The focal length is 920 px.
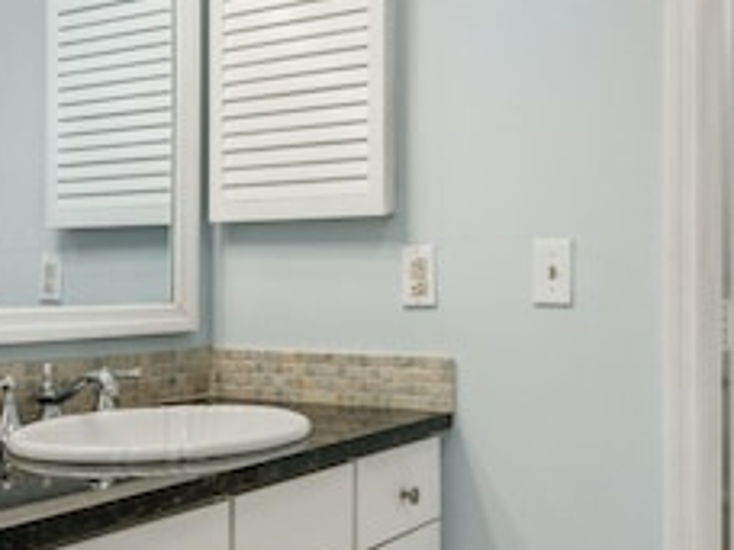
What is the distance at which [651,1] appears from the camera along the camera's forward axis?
1501mm

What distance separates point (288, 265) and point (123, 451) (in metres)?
0.78

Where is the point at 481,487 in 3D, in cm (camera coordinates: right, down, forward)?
(21, 39, 164)

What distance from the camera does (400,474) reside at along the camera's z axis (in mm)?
1526

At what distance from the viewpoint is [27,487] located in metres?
1.00

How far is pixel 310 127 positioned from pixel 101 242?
1.48ft

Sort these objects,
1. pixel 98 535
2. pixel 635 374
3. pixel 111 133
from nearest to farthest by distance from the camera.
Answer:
pixel 98 535 → pixel 635 374 → pixel 111 133

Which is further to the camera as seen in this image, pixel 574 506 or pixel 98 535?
pixel 574 506

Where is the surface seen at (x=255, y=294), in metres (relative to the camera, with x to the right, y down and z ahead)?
(-0.23, 0.04, 1.90)

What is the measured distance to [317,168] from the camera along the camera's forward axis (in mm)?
1761

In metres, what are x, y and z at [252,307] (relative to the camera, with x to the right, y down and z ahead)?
(-0.23, 0.07, 1.91)

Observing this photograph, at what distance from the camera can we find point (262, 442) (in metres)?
1.24

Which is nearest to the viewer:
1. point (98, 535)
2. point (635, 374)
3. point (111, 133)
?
point (98, 535)

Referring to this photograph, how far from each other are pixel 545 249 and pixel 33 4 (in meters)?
1.00

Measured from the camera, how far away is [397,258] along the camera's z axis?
1.74m

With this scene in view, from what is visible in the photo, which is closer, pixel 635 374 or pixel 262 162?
pixel 635 374

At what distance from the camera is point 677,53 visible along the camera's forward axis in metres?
1.46

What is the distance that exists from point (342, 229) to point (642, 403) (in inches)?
25.8

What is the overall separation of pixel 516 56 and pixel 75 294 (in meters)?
0.90

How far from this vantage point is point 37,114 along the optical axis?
165 centimetres

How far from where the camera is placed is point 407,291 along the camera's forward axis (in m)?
1.72

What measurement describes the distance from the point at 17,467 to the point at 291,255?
0.83 m
